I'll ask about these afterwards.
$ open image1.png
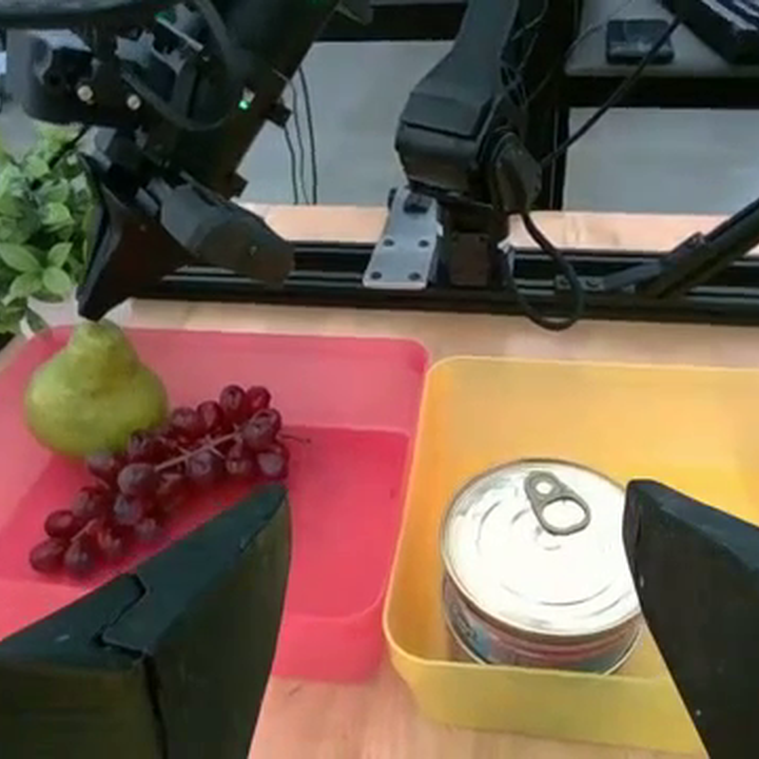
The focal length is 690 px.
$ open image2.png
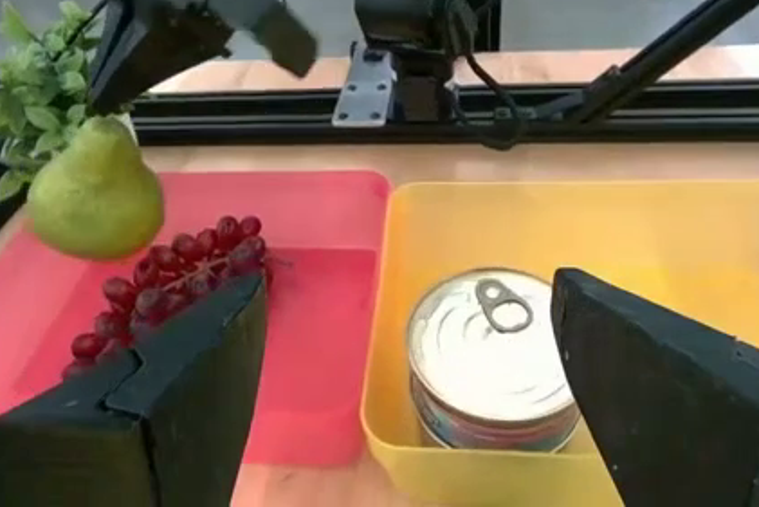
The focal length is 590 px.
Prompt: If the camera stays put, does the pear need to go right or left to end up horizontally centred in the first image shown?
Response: right

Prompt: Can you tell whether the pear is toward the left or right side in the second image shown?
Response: left

